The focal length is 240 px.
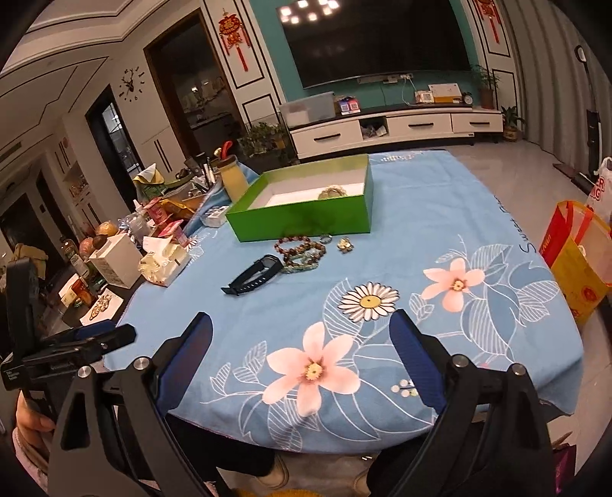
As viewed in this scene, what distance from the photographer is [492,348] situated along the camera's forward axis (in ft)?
0.568

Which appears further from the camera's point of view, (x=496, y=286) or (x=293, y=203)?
(x=293, y=203)

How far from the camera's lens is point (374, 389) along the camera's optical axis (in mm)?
194

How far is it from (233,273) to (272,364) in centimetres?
20.8

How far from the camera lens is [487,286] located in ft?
0.760

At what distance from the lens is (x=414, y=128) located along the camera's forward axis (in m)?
1.644

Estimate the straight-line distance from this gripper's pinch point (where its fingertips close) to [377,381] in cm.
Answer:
13.9

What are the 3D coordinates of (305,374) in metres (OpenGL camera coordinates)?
(0.003, -0.136, -0.230)

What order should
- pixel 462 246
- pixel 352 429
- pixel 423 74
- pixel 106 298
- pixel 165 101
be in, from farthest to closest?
1. pixel 165 101
2. pixel 423 74
3. pixel 106 298
4. pixel 462 246
5. pixel 352 429

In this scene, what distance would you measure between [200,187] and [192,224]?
0.127 metres

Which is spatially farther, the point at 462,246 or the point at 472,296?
the point at 462,246

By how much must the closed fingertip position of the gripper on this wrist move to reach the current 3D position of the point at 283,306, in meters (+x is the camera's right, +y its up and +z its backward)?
(-0.028, -0.043, -0.189)

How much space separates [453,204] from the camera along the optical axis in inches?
14.86

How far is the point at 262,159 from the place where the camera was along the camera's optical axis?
196.3cm

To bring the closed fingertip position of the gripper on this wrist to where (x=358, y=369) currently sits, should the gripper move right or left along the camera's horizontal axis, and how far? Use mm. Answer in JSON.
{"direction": "right", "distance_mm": 56}

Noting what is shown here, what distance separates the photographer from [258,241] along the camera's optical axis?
472 mm

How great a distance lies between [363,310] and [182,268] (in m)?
0.396

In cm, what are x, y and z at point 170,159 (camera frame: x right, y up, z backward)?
(-170.1, 115.1, -254.1)

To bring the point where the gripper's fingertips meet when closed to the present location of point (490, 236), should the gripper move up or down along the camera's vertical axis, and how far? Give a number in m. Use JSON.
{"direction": "up", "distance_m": 0.056}

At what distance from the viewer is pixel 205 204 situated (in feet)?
2.048

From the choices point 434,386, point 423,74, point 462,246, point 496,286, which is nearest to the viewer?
point 434,386

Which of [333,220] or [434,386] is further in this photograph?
[333,220]

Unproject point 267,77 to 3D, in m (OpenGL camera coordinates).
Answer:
(-0.340, 1.639, -1.800)

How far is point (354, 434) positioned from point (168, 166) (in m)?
3.293

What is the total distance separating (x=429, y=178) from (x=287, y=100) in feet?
6.565

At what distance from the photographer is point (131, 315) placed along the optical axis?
1.315 feet

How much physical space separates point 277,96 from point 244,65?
49.0 centimetres
